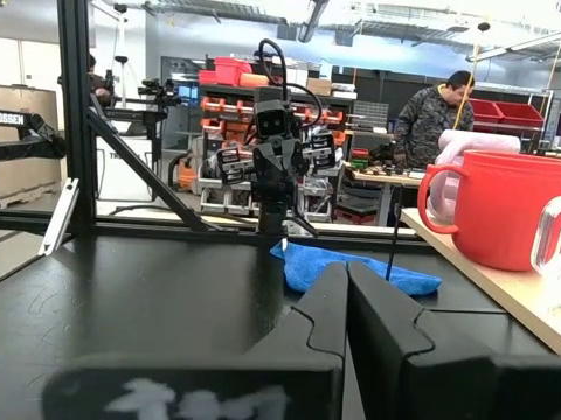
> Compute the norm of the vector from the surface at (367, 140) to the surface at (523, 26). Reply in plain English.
9.9 feet or so.
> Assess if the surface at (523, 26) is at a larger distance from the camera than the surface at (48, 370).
Yes
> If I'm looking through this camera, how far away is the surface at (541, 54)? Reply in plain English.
The surface at (541, 54) sits about 14.8 feet away.
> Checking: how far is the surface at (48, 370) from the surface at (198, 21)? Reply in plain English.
Around 16.6 feet.
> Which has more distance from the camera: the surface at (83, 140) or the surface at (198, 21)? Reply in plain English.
Probably the surface at (198, 21).
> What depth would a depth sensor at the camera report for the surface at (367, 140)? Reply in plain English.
Around 10.7 feet.
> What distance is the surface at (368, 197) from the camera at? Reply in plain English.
I'd say 11.3 feet.
